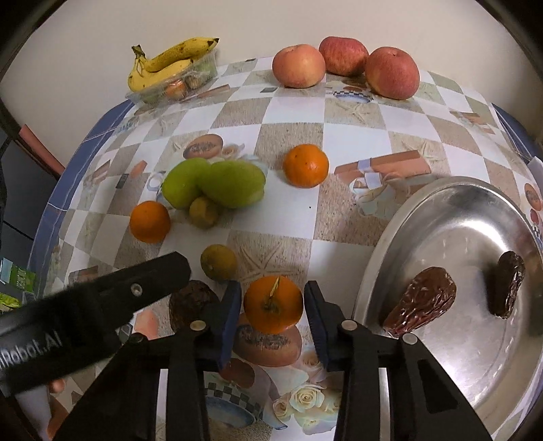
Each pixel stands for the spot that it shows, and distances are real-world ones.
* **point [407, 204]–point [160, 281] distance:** 5.8 inches
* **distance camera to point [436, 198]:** 4.5 inches
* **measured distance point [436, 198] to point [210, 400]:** 8.7 inches
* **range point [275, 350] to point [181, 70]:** 16.0 inches
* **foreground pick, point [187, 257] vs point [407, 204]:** Point [407, 204]
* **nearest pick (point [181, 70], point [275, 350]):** Point [275, 350]
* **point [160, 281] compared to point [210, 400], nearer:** Point [160, 281]
